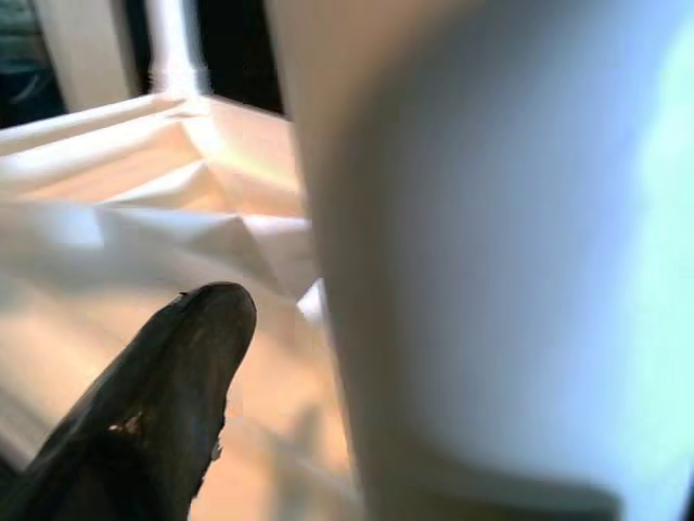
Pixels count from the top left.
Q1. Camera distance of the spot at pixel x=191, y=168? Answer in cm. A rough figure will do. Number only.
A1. 39

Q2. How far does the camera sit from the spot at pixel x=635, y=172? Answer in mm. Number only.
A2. 40

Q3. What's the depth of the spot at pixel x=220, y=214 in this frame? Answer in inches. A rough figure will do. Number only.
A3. 12

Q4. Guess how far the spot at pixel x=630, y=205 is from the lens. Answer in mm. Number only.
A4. 41

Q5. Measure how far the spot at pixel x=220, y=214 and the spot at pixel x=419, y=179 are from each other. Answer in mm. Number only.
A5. 283

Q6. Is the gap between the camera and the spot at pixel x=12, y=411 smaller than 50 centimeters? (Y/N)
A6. Y

